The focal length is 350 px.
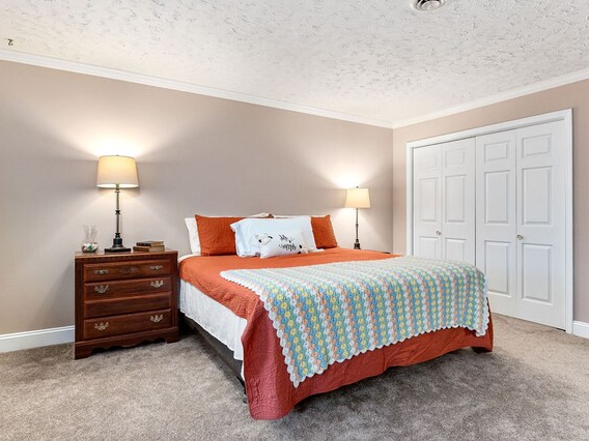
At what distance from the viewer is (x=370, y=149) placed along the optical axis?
476cm

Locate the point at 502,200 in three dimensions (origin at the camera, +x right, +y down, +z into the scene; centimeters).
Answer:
(222, -22, 374)

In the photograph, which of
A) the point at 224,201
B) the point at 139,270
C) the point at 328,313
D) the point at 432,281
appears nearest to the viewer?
the point at 328,313

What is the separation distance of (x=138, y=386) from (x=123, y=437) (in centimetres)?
53

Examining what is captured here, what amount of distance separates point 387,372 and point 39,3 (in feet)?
10.6

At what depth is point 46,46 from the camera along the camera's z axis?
2.67 m

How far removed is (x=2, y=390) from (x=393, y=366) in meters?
2.41

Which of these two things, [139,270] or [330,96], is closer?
[139,270]

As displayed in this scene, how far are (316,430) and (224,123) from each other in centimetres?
296

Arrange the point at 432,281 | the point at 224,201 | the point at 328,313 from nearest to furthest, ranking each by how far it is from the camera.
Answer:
1. the point at 328,313
2. the point at 432,281
3. the point at 224,201

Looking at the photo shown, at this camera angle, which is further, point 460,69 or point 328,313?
point 460,69

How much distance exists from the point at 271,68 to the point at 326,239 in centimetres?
177

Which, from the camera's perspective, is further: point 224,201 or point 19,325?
point 224,201

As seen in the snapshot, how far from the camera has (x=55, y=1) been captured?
214 centimetres

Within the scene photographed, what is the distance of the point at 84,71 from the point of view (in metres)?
3.01

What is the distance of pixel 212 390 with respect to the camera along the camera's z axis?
6.91 ft

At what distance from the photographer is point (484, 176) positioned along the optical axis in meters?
3.89

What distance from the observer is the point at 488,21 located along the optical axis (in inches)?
91.5

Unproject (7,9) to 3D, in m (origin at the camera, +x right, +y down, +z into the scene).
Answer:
(-1.83, -1.34, 2.21)

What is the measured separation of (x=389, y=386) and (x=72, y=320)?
264 centimetres

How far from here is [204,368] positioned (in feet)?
7.95

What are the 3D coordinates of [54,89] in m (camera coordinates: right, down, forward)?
(-2.02, -1.10, 2.92)

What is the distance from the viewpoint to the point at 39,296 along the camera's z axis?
2.88m
